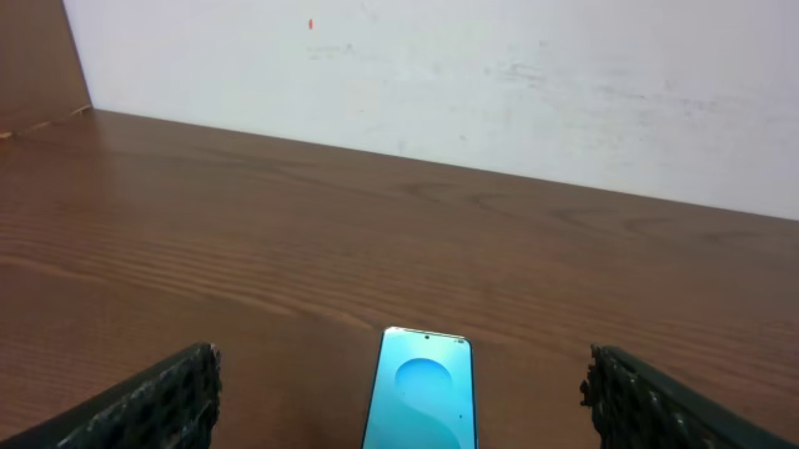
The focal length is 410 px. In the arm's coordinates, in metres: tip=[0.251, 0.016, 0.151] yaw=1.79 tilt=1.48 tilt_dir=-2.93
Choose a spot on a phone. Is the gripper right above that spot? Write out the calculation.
Phone: at (422, 418)
Spot straight below the gripper: below the picture
Offset right in the picture ≈ 0.034 m
Offset up in the picture ≈ 0.090 m
Picture right, in the arm's axes = (cos(yaw), sin(yaw)) = (cos(1.79), sin(1.79)) = (-0.217, 0.976)
Picture up, in the arm's axes = (-sin(yaw), cos(yaw)) = (-0.976, -0.217)
Move = offset right · picture right + offset up · picture up = 0.034 · (-0.217, 0.976) + 0.090 · (-0.976, -0.217) = (-0.095, 0.014) m
Goal = tip + move = (0.251, 0.016) + (-0.095, 0.014) = (0.156, 0.030) m
Distance to move = √((-0.095)² + 0.014²) = 0.096 m
Lined up (within 0.02 m)? 0.096 ≥ 0.02, so no
